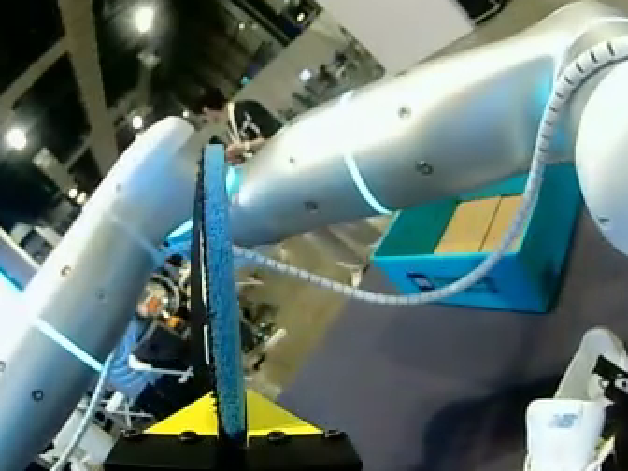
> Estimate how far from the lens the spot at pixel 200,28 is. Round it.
Around 6.8 m
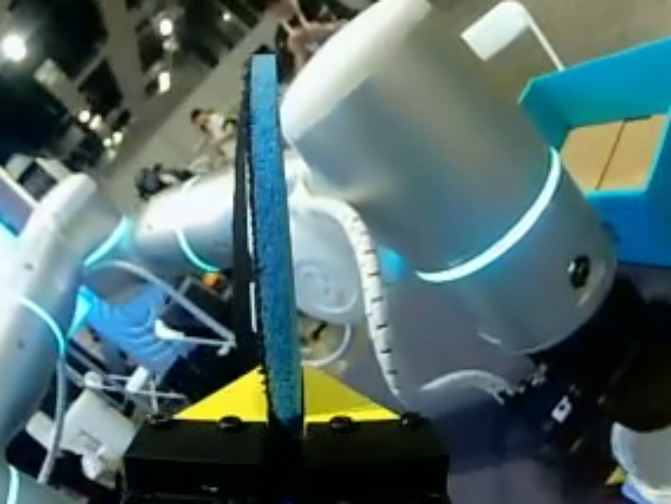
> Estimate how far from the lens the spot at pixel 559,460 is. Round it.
Around 0.5 m
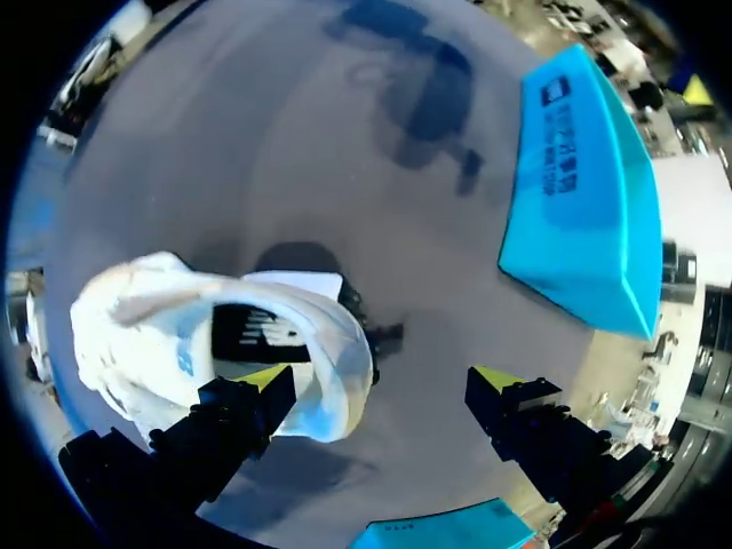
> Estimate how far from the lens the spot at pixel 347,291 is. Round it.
Around 0.2 m
